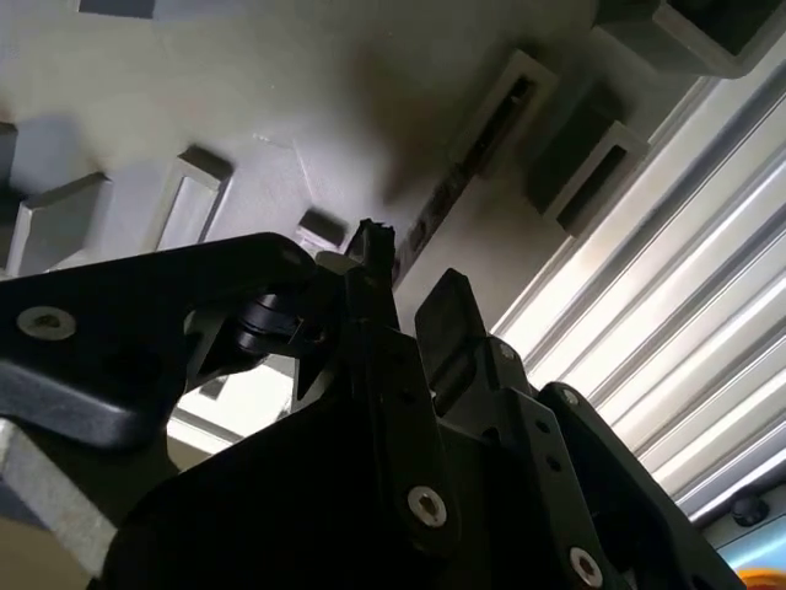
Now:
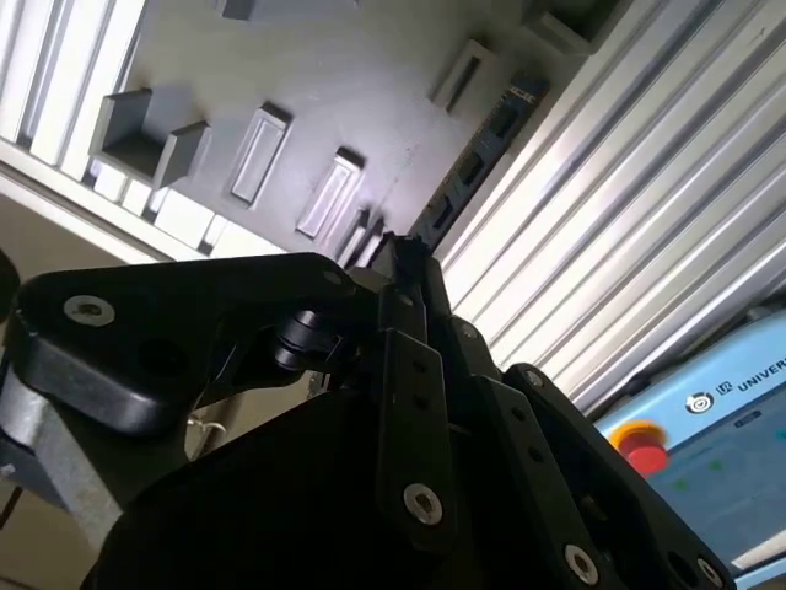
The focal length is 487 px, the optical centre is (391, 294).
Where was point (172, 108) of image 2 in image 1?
[51, 156]
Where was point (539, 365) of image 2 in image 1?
hidden
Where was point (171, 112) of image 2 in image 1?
[50, 162]
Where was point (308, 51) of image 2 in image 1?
[249, 65]
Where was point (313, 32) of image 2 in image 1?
[255, 36]
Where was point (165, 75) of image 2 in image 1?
[33, 105]
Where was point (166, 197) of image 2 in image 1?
hidden
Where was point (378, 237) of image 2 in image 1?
hidden
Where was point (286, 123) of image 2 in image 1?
[222, 178]
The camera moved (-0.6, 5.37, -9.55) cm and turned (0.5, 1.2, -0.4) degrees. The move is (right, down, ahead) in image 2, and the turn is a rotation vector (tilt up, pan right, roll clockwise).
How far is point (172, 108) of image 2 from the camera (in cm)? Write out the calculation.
Same point in image 1: (51, 156)
Lens distortion: small
Without the rotation = (51, 156) rotated by (-0.5, -1.2, 0.4) degrees = (37, 156)
Parallax in x = 37 - 172 = -135 px
Pixels from centre = 37 - 391 = -354 px
Depth = (focal length · move right - pixels from centre · move ahead) / parallax = (487 · (-0.6) - (-354) · (-9.55)) / (-135) = (-292.2 - 3380.7) / (-135) = -3672.9 / (-135) = 27.2 cm
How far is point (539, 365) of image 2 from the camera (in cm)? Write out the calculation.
Same point in image 1: hidden, so can't triangulate
Depth ≈ 34.8 cm
